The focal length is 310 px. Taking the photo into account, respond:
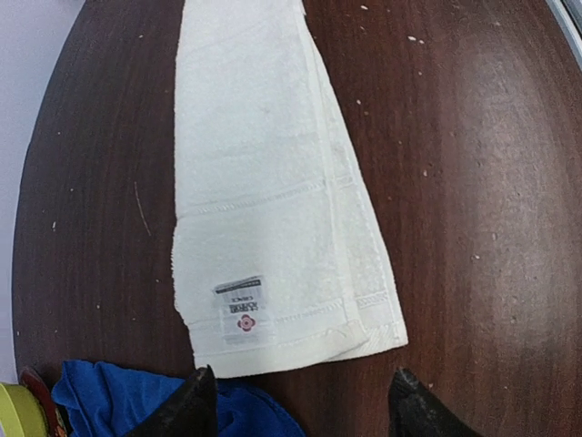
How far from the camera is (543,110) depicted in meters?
0.142

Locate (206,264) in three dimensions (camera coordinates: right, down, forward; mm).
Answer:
(-62, 25, 200)

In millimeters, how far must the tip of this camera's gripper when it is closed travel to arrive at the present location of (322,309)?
79

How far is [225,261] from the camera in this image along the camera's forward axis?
7.74 inches

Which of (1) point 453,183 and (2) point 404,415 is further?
(1) point 453,183

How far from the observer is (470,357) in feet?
0.462

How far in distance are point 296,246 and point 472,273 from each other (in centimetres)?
10.3

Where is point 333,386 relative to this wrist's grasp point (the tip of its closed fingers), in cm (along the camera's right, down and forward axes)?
(1.9, 4.1, 7.1)

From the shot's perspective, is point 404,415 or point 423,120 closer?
point 404,415

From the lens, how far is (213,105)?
0.728 ft

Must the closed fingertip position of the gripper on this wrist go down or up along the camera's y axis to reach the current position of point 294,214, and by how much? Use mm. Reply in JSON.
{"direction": "up", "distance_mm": 61}

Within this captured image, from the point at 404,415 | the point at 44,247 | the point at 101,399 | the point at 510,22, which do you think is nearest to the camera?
the point at 404,415

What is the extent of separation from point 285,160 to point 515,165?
0.143m

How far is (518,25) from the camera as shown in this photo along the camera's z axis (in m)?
0.150

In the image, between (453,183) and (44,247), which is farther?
(44,247)

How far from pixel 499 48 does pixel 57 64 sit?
0.654 meters

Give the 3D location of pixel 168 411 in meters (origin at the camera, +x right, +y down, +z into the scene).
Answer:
(-0.033, 0.047, 0.064)

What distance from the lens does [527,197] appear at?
0.464 feet

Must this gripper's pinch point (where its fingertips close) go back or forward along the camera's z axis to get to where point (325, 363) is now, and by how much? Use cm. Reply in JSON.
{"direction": "forward", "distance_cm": 7.5}

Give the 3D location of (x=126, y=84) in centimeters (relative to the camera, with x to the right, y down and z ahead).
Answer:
(-18.9, -15.8, 27.6)

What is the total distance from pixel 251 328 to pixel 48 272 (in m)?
0.293

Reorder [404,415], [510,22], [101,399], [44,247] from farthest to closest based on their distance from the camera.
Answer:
[44,247] > [101,399] > [510,22] > [404,415]

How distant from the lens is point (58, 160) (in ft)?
1.013

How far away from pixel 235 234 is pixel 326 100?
0.350 feet

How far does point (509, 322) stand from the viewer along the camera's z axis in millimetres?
136

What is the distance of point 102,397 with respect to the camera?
206 mm

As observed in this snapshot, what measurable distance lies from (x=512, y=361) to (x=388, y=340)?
0.075m
